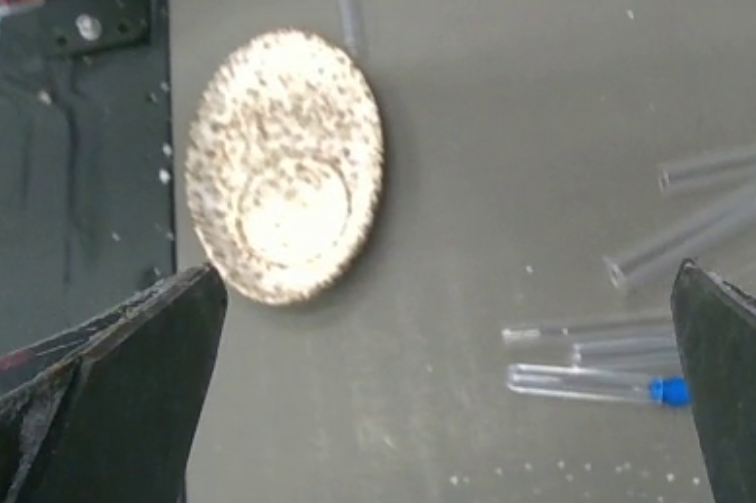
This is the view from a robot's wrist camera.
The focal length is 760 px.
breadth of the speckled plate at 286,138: 11.5 centimeters
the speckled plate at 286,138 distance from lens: 44.2 centimeters
